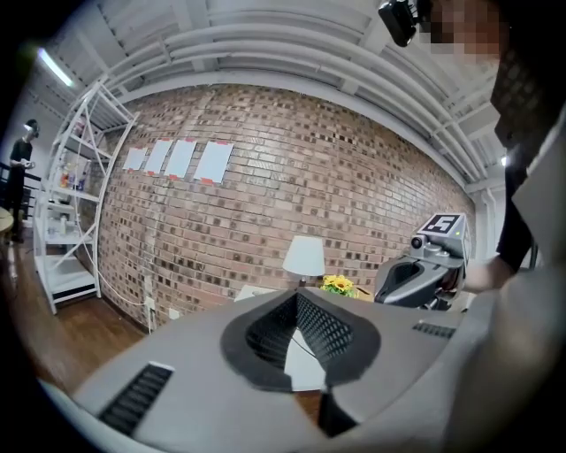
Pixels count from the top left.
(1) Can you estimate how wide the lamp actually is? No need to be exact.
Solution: ~0.18 meters
